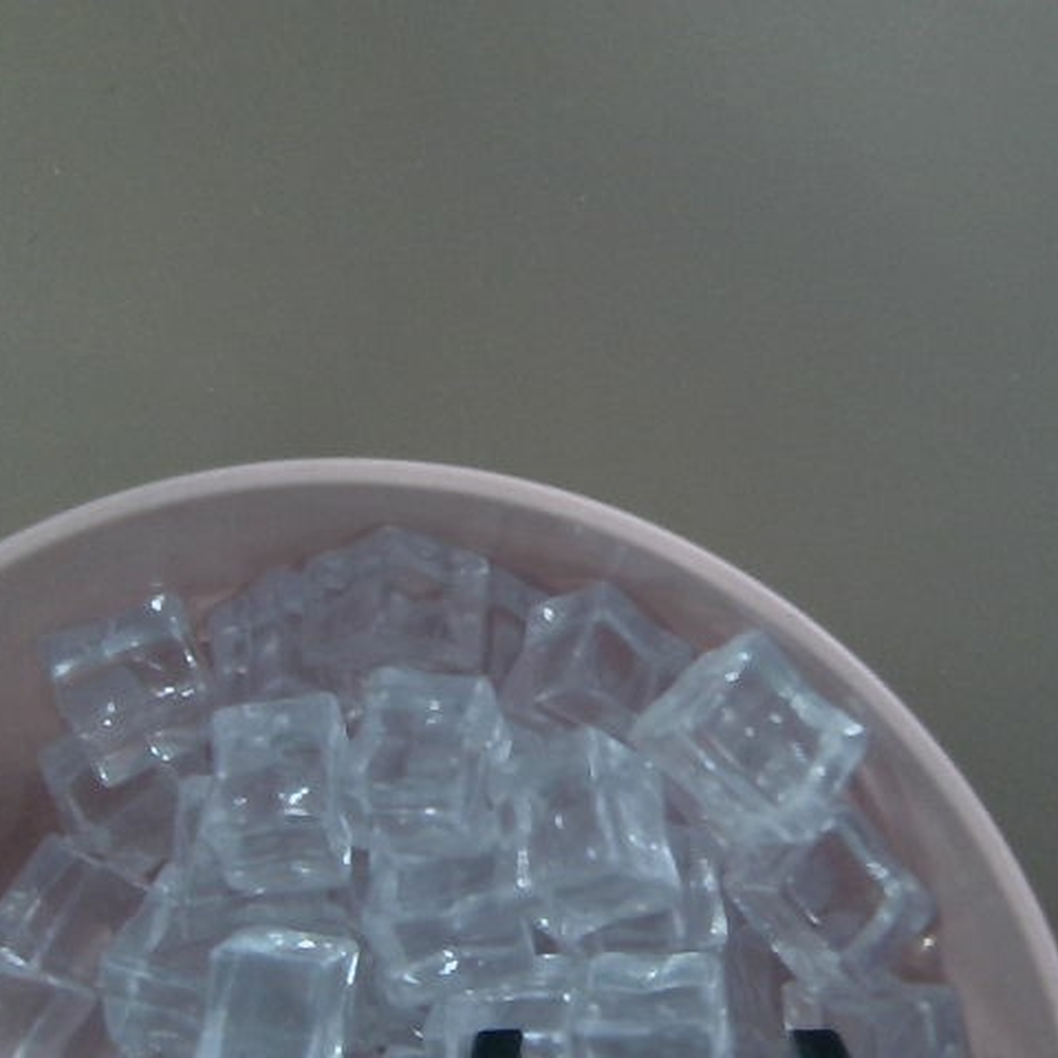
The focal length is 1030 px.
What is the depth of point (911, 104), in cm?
24.3
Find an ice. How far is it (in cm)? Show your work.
Position in the image: (757, 750)
Edge pixels: (680, 677), (824, 814)
Span in pixels = sqrt((824 - 680)^2 + (814 - 677)^2) = 199 px
Physical span ≈ 2.8 cm
Depth = focal length * physical span / span in pixels = 1030 * 2.8 / 199 = 14.5 cm
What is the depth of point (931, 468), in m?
0.24
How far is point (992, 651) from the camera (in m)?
0.23
